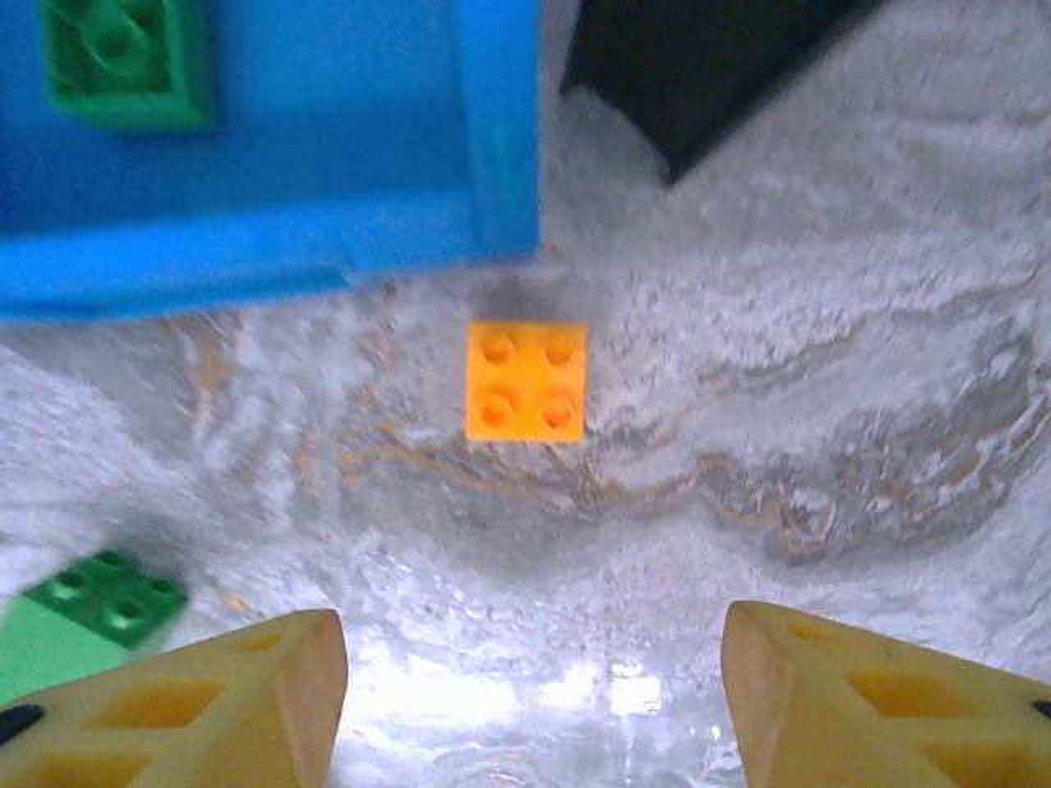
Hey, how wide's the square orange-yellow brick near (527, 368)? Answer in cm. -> 3.1cm.
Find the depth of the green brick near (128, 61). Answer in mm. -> 158mm.
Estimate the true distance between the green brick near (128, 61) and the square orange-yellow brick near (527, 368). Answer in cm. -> 12.6cm.
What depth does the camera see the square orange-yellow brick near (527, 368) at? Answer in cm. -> 17.1cm.
